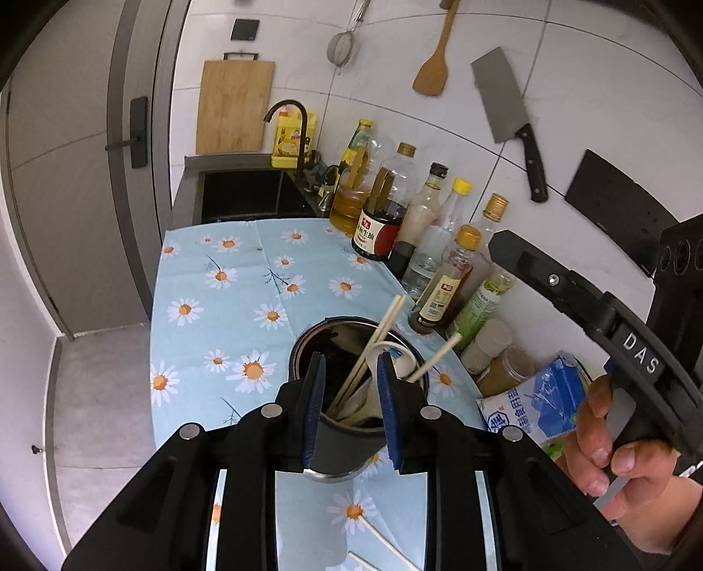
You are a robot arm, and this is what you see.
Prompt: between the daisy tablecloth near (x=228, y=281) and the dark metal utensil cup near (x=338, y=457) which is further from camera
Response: daisy tablecloth

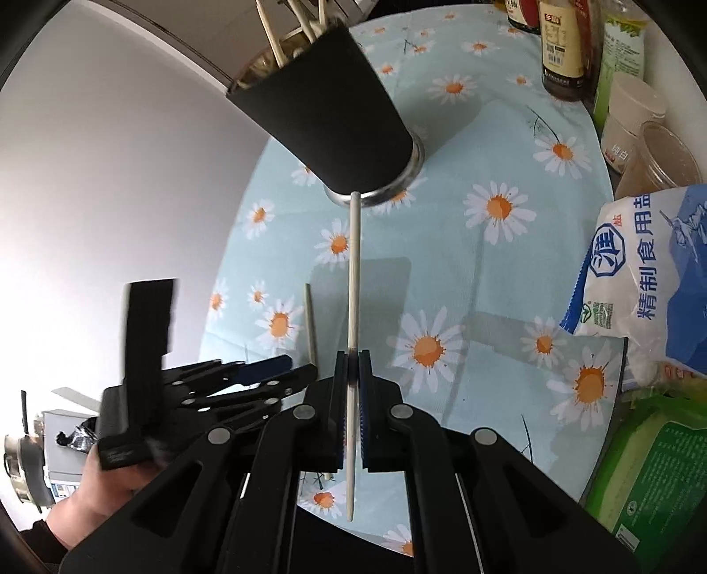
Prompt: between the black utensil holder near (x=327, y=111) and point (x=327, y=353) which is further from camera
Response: point (x=327, y=353)

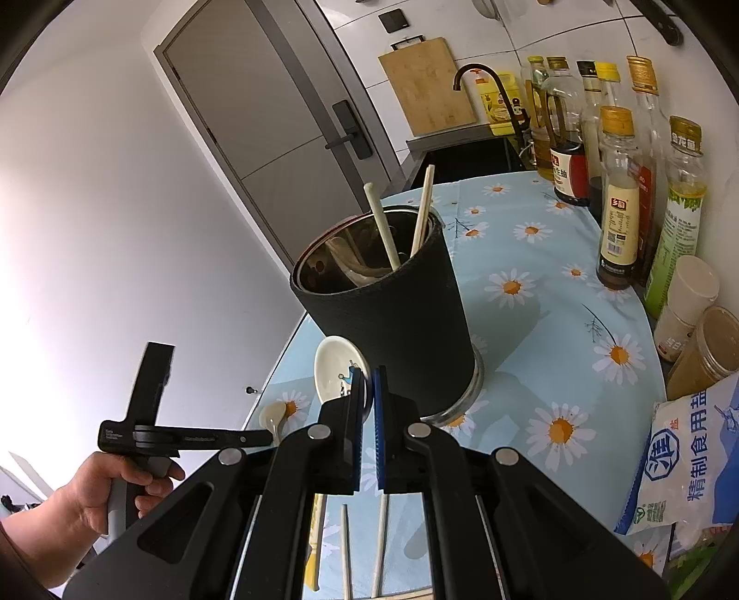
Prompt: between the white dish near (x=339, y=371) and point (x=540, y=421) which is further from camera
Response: point (x=540, y=421)

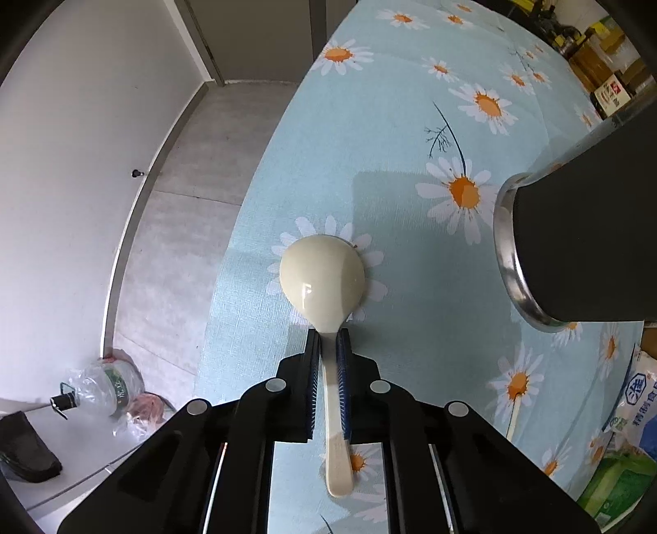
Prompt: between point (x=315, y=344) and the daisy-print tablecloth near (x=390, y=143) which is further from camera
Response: daisy-print tablecloth near (x=390, y=143)

